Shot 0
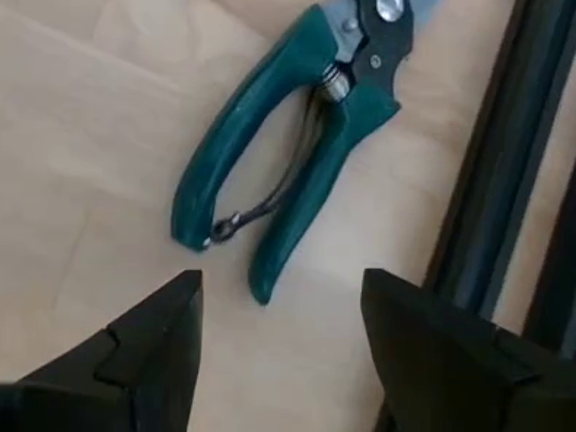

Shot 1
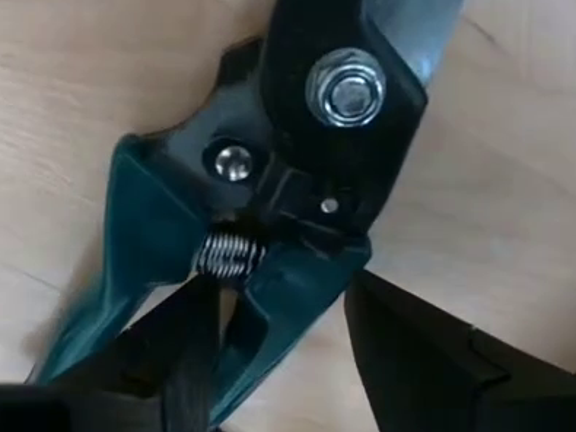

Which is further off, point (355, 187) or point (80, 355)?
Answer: point (80, 355)
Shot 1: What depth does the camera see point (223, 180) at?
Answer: 85 mm
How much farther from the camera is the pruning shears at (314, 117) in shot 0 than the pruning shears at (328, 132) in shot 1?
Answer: 103 mm
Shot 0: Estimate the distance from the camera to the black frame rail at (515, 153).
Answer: 201 mm
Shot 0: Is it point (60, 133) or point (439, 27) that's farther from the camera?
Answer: point (439, 27)
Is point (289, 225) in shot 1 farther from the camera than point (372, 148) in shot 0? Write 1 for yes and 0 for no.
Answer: 0
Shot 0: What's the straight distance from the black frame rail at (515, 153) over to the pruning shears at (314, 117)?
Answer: 85 mm
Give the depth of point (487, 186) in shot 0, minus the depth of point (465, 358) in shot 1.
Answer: 130 mm
